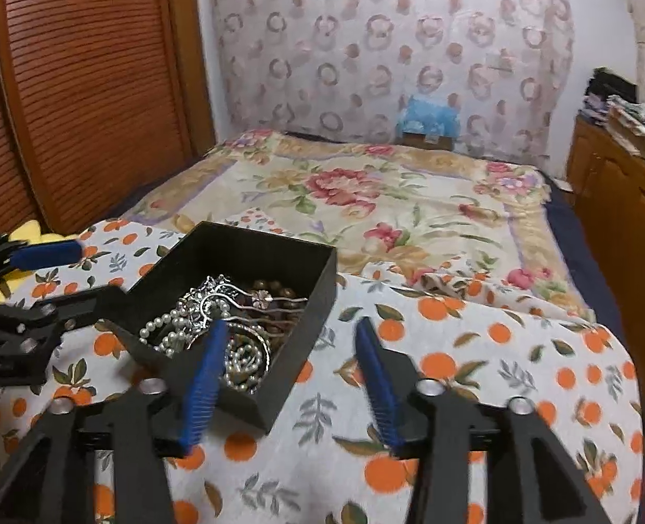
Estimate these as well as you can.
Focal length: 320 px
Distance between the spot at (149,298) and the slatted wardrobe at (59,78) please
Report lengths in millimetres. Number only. 885
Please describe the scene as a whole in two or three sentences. In a bedroom, an open black box containing beads and silver-coloured jewelry rests on a white cloth patterned with oranges and leaves, and black grippers with blue pads extend into view. Behind it is a bed with a floral cover, in front of a pale curtain with a circular pattern. A brown slatted wardrobe stands on the left, and a wooden cabinet with items piled on top stands on the right.
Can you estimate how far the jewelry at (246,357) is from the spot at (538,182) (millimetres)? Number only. 1278
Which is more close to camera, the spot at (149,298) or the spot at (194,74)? spot at (149,298)
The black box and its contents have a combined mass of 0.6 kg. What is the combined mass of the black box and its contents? 0.6 kg
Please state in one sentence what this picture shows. Robotic grippers with blue pads are positioned around an open black box of jewelry on a cloth printed with oranges, with a floral-covered bed behind it.
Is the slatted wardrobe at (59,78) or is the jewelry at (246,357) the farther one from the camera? slatted wardrobe
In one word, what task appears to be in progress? Manipulation
